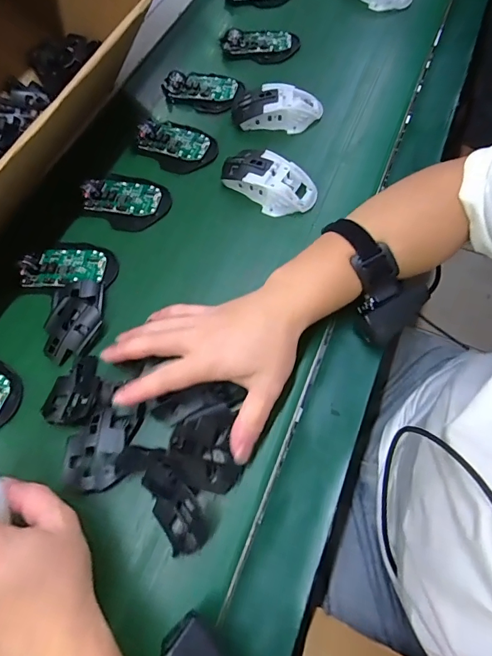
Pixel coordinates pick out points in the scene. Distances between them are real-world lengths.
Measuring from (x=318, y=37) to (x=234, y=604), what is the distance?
2.208ft

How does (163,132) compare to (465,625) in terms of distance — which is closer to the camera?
(465,625)

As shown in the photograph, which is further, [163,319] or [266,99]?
[266,99]

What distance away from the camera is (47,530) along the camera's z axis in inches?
12.19

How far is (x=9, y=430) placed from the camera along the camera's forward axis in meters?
0.409

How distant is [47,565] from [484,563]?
0.283 m

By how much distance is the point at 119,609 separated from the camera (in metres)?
0.371

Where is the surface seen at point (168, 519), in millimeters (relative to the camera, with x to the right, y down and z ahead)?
(-64, 148, 374)

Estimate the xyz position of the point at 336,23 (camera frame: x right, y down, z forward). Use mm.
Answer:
(137, -464, 564)

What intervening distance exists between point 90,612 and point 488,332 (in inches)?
40.33

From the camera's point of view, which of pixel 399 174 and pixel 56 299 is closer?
pixel 56 299

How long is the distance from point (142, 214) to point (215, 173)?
10.4 cm

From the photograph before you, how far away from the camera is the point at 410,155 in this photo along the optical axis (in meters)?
0.498

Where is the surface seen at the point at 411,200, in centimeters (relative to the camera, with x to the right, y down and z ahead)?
(15.1, -12.0, 37.5)

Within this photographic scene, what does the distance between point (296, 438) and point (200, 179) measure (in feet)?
1.013

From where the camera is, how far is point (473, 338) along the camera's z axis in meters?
1.064

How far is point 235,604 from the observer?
0.357m

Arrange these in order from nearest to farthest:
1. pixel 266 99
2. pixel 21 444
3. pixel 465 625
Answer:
pixel 465 625, pixel 21 444, pixel 266 99

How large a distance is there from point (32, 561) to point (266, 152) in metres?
0.414

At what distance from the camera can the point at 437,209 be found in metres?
0.367

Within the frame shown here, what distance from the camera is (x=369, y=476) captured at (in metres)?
0.487

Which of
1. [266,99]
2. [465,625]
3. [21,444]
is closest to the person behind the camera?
[465,625]

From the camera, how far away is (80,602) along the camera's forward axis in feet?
0.960
